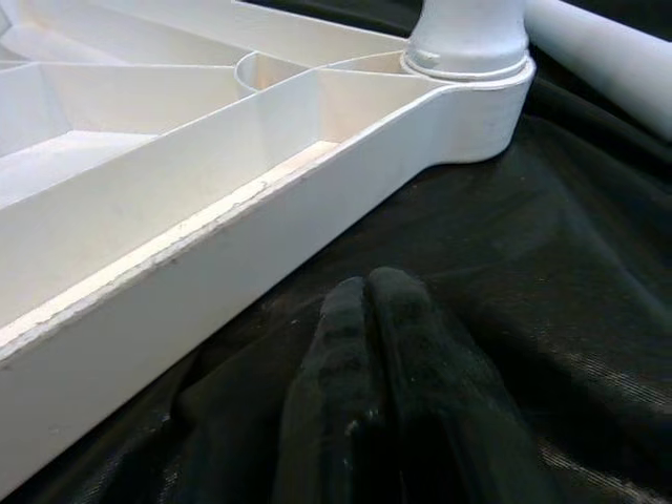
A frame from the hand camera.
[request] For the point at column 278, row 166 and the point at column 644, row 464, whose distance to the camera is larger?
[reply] the point at column 278, row 166
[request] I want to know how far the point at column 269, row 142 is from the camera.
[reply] approx. 0.170 m
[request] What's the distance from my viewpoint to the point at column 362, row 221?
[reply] approx. 0.151 m
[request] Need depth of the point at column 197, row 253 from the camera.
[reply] approx. 0.095 m
